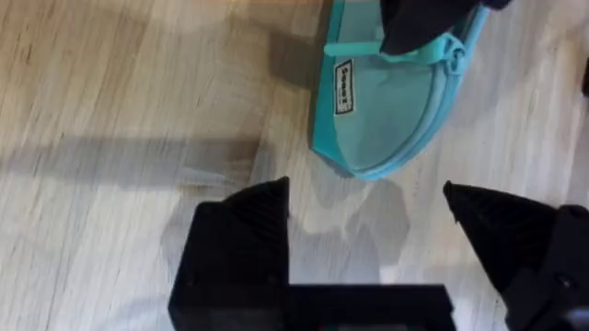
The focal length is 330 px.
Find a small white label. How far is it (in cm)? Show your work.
Location: (344, 68)
Endpoints: (344, 62), (344, 113)
Span in pixels = 113 - 62 = 51 px
True span: about 3.4 cm
Distance from the camera = focal length * true span / span in pixels = 330 * 3.4 / 51 = 22.0 cm
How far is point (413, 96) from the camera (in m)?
0.18
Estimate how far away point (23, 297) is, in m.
0.19
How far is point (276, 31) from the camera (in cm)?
24.7
